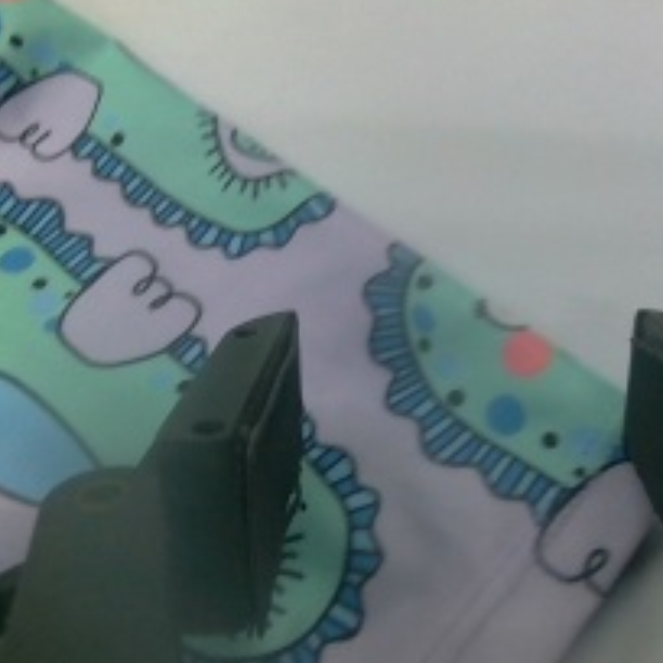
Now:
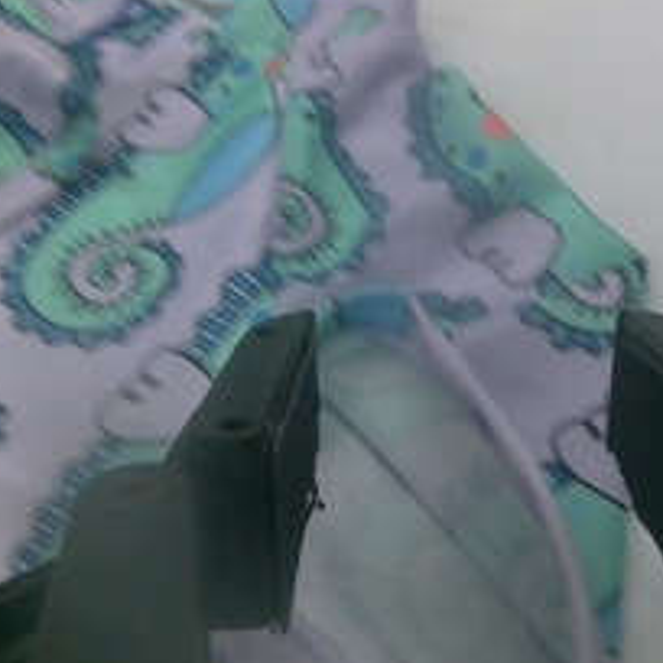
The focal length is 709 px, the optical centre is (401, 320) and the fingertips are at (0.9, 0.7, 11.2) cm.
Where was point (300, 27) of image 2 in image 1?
out of view
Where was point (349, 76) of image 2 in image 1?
out of view
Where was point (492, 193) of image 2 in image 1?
[13, 62]
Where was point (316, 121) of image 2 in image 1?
out of view
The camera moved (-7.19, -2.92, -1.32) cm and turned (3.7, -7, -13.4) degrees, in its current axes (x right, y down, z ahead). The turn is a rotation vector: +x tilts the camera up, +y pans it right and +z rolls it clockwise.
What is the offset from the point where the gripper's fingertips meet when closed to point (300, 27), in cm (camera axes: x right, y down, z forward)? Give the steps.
In image 1: out of view, so can't triangulate
Depth: about 20.6 cm
Right of the camera = (x - centre x) * depth / focal length = (300 - 401) * 20.6 / 709 = -2.9 cm
Down from the camera = (y - centre y) * depth / focal length = (27 - 320) * 20.6 / 709 = -8.5 cm
From the fingertips = (right, down, depth) - fingertips = (-2.9, -8.5, 20.6) - (0.9, 0.7, 11.2) = (-3.8, -9.2, 9.4) cm
Would the fingertips close on that exact spot? no
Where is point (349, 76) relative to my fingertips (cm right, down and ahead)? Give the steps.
In image 1: out of view, so can't triangulate
Depth: about 19.1 cm
Right of the camera = (x - centre x) * depth / focal length = (349 - 401) * 19.1 / 709 = -1.4 cm
Down from the camera = (y - centre y) * depth / focal length = (76 - 320) * 19.1 / 709 = -6.6 cm
From the fingertips = (right, down, depth) - fingertips = (-1.4, -6.6, 19.1) - (0.9, 0.7, 11.2) = (-2.3, -7.3, 7.9) cm
Would the fingertips close on that exact spot? no
